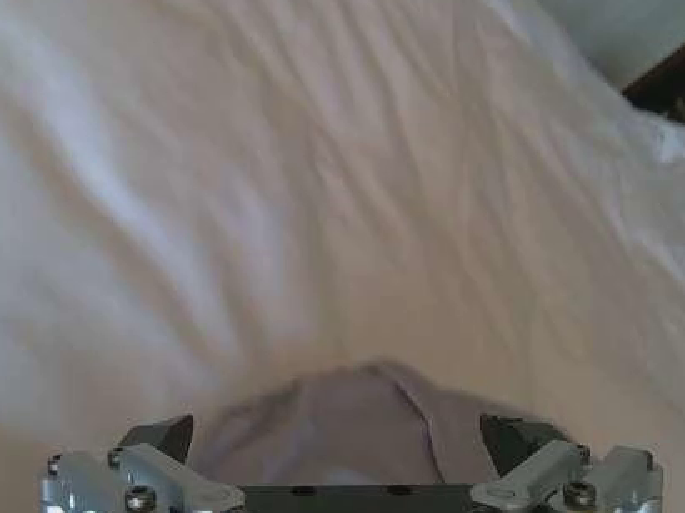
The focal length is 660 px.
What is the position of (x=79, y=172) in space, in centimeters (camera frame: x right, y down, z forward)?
(-12.1, -3.9, 29.5)

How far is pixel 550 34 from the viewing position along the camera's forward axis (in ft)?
3.910

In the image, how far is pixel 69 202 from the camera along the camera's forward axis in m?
0.284

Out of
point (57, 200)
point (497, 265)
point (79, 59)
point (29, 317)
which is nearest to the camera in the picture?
point (29, 317)

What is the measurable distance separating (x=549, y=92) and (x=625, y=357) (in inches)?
19.24

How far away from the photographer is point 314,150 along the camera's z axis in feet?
1.454

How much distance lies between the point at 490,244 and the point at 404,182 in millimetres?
100

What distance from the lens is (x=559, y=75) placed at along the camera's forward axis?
109.2 centimetres

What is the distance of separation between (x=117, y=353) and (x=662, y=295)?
74.0 cm

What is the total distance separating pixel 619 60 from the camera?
3391 mm

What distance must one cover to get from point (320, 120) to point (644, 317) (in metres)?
0.450

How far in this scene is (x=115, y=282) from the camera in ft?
0.921

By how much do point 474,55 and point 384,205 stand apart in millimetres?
425

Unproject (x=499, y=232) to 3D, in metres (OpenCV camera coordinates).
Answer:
(0.135, -0.021, 0.578)

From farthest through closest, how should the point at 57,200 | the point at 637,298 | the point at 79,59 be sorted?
the point at 637,298 > the point at 79,59 > the point at 57,200

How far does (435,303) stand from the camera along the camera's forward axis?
441 mm

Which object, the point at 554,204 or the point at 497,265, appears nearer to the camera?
the point at 497,265

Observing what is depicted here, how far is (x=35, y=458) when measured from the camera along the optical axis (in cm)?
22.4

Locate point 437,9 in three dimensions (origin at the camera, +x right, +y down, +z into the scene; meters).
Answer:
(0.114, -0.299, 0.812)

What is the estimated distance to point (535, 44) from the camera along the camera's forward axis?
3.609ft

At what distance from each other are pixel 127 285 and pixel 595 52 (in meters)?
3.492

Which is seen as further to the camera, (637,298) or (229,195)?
(637,298)
